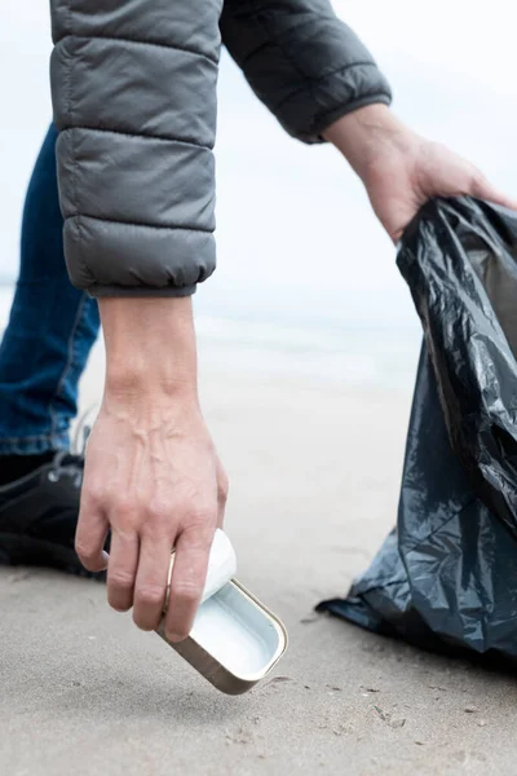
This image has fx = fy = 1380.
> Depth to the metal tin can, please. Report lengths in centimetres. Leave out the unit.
92.5
